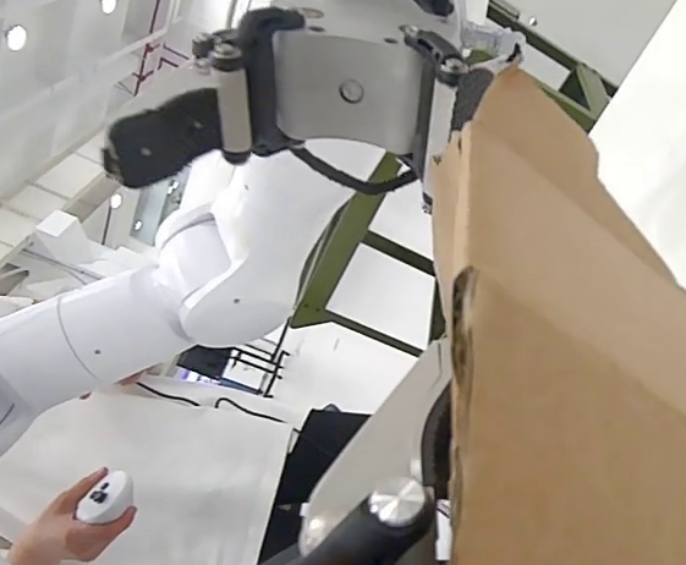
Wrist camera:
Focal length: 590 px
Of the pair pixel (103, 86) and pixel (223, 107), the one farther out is pixel (103, 86).
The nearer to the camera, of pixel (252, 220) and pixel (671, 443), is pixel (671, 443).
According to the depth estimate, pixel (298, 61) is 21.0 cm from the camera.
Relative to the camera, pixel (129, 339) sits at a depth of 54.3 cm.
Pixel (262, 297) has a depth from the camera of 50.5 cm.
